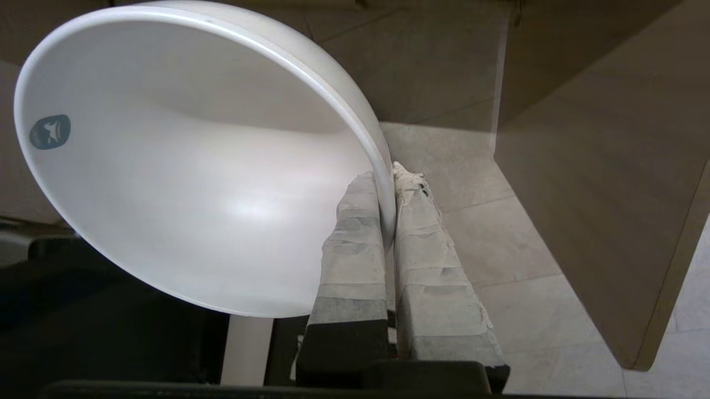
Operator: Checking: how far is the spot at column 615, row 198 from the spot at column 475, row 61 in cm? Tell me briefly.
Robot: Around 78.4 centimeters, point to point.
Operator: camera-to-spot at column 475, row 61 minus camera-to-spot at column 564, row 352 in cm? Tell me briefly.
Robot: Close to -32.0 centimeters.
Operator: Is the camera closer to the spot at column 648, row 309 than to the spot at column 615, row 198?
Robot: yep
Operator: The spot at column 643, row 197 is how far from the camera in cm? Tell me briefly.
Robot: Close to 34.6 centimeters.
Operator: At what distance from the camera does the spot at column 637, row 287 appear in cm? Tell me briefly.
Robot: Roughly 36.0 centimeters.
